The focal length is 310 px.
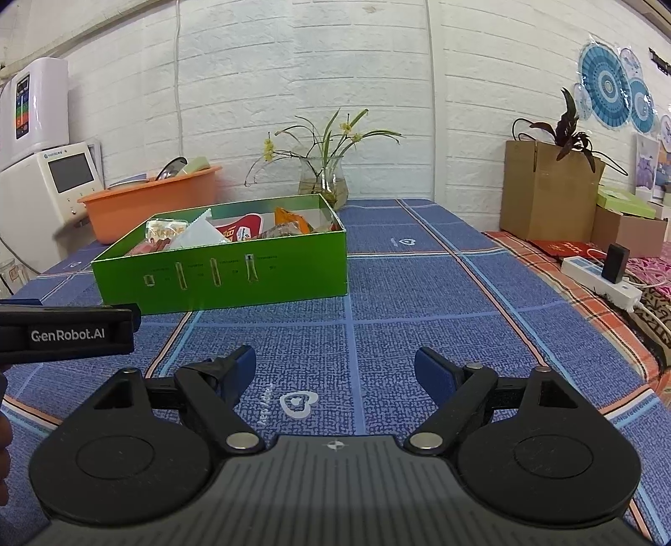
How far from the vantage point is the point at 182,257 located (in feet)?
0.903

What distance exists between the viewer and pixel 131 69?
1.976 ft

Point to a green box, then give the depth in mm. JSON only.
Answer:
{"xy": [218, 277], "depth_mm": 291}

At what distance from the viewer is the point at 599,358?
0.631 ft

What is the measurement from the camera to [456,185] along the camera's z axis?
2.550ft

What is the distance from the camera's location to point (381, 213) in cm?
64.6

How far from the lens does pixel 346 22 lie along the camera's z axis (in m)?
0.598

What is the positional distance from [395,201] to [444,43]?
0.460 meters

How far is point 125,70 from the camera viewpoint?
23.66 inches

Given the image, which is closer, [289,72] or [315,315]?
[315,315]

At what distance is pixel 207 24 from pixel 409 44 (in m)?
0.533

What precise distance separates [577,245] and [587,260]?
17.0cm

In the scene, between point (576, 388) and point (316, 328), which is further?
point (316, 328)

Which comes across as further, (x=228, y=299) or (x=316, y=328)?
(x=228, y=299)

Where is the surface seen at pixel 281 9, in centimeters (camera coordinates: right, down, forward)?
(-14.2, -66.9, 57.3)

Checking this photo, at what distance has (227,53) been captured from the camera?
620mm

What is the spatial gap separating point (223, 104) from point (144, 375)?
2.321 ft

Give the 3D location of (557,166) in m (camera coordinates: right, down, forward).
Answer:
(0.539, -0.259, 0.591)

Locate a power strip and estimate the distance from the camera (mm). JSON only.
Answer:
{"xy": [597, 280], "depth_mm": 430}
